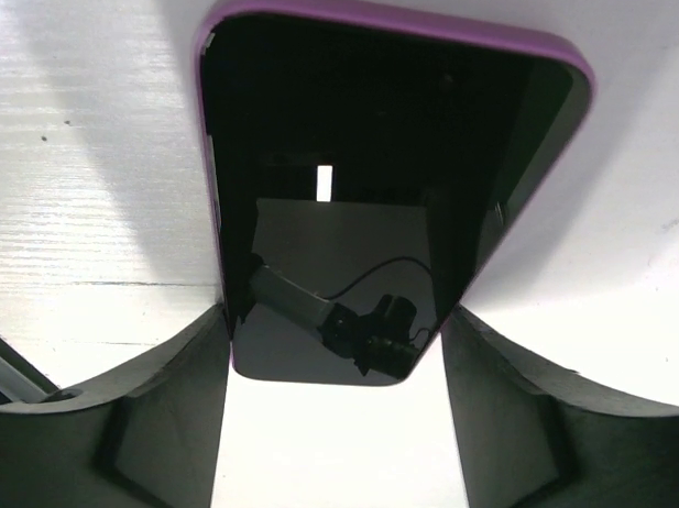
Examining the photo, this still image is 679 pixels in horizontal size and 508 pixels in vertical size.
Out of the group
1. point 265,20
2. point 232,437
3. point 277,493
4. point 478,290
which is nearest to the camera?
point 265,20

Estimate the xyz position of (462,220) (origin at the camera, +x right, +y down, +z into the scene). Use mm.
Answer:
(30, -8, 106)

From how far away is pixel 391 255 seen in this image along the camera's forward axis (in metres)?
0.12

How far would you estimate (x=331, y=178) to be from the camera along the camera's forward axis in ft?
0.32

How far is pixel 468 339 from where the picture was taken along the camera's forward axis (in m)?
0.11

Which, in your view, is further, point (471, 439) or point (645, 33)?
point (471, 439)

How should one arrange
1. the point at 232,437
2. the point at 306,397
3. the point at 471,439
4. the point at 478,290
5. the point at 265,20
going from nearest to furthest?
1. the point at 265,20
2. the point at 471,439
3. the point at 478,290
4. the point at 306,397
5. the point at 232,437

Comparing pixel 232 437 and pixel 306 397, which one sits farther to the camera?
pixel 232 437

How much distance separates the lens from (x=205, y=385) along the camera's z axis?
0.11m

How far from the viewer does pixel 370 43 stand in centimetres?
7.4

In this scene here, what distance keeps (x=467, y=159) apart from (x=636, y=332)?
0.370 feet

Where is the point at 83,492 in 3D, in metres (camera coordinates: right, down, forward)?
(-0.038, 0.035, 0.063)

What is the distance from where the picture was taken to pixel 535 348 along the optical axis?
0.16 meters

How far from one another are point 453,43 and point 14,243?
131 mm

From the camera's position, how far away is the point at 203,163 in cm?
10.2

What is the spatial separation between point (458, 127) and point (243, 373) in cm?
12.2

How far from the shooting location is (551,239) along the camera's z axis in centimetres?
11.8

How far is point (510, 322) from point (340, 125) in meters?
0.10

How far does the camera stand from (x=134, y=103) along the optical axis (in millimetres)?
92

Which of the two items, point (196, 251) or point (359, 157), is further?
point (196, 251)

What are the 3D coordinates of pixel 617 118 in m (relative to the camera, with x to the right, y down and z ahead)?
(0.059, -0.029, 0.090)

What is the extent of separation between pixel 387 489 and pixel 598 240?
11.23 inches

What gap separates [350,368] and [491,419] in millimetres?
74
